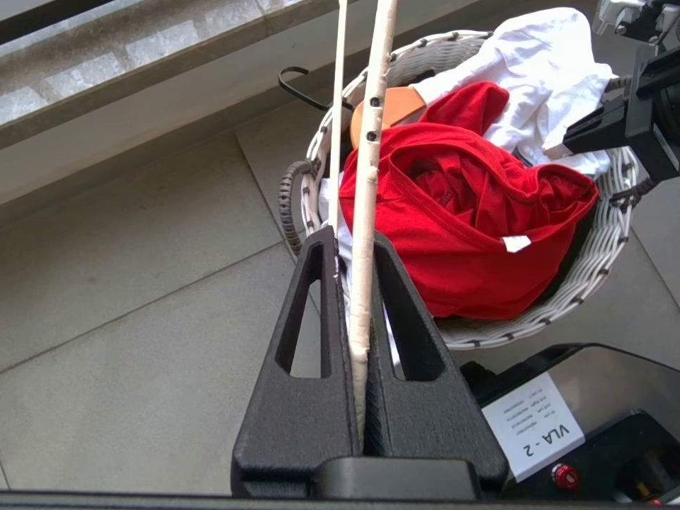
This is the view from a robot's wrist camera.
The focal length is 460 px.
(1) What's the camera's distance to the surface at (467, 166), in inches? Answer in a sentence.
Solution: From the lens, the surface at (467, 166) is about 17.8 inches away.
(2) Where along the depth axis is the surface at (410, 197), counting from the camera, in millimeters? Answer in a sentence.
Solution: The depth of the surface at (410, 197) is 470 millimeters.
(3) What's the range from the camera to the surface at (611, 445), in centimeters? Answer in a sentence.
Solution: Along the camera's viewing axis, the surface at (611, 445) is 61.1 centimeters out.
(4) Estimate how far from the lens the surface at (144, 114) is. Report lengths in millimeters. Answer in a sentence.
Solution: The range from the camera to the surface at (144, 114) is 712 millimeters.
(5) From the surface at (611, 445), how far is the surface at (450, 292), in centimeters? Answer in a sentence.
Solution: A straight line from the surface at (611, 445) to the surface at (450, 292) would be 34.2 centimeters long.
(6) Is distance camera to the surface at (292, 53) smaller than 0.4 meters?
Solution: No
